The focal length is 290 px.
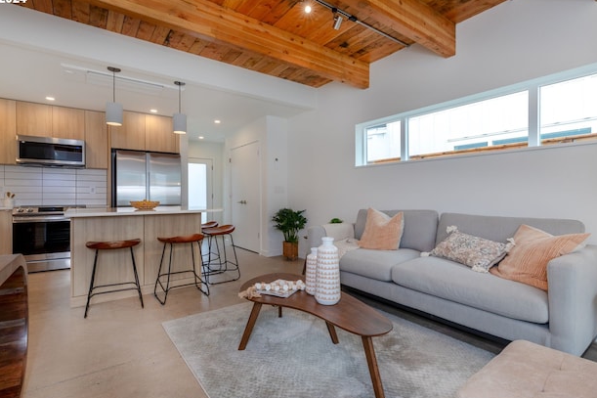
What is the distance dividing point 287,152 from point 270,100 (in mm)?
1347

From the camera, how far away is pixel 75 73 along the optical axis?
3105mm

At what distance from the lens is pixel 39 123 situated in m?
4.29

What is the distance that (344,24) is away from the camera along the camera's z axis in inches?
116

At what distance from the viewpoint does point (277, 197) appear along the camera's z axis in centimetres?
519

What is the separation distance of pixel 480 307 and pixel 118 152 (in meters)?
5.19

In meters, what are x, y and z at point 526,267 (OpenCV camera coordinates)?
(1.53, 0.46, 1.98)

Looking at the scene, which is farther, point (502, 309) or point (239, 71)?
point (239, 71)

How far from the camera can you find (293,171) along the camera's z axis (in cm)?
518

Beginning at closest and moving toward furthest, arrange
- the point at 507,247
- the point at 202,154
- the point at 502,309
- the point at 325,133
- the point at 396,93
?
1. the point at 502,309
2. the point at 507,247
3. the point at 396,93
4. the point at 325,133
5. the point at 202,154

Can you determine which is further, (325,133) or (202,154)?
(202,154)

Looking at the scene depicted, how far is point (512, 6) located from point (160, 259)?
14.0 feet

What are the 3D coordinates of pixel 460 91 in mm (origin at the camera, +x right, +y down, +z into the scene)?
(1645, -1092, 2979)

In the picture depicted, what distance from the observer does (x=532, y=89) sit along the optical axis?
2.60m

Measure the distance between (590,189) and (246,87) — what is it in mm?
3569

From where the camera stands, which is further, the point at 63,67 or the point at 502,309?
the point at 63,67

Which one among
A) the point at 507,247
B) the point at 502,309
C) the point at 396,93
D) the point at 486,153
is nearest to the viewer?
the point at 502,309

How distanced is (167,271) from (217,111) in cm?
277

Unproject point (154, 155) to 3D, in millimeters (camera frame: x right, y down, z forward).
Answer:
(-2453, -735, 4945)

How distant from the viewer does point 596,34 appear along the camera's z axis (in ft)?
7.28

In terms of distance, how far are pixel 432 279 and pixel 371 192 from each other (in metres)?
1.76

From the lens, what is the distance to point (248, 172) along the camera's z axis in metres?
5.68

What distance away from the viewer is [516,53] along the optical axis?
261 cm
